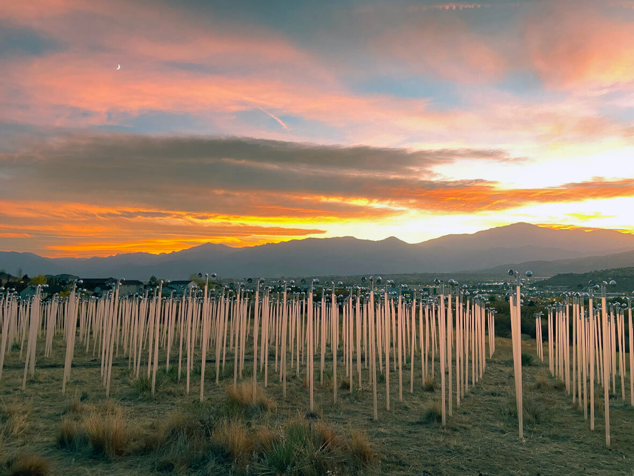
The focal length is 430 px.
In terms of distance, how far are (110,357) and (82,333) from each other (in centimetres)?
1673

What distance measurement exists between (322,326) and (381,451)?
435cm

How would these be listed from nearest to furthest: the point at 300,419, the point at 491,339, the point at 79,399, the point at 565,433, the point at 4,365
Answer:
the point at 300,419 < the point at 565,433 < the point at 79,399 < the point at 4,365 < the point at 491,339

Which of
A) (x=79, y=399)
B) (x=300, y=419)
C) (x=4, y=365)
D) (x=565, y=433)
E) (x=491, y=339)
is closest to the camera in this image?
(x=300, y=419)

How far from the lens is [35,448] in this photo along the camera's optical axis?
8023 mm

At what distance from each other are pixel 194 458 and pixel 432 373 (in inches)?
402

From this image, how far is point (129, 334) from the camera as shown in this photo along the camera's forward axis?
74.4 ft

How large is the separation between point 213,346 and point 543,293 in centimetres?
1760

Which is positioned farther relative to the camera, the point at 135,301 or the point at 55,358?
the point at 135,301

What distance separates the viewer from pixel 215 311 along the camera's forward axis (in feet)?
94.0

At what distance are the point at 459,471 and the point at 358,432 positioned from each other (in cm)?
182

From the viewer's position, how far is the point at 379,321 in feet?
43.8

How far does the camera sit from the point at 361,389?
1367 centimetres

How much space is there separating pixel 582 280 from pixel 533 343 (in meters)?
55.9

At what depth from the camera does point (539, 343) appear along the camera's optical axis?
22895 millimetres

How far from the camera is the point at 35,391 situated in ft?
43.1

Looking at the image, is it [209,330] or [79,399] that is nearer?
[79,399]

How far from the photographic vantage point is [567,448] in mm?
8815

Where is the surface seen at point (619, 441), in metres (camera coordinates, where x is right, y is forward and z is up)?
(6.58, 9.36, -4.43)

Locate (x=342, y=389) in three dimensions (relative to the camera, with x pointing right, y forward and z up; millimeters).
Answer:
(823, 14065, -4956)

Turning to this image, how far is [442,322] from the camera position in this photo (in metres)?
10.2

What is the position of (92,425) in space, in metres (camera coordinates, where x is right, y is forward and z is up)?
(-4.31, 8.27, -3.59)

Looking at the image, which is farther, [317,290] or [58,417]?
[317,290]
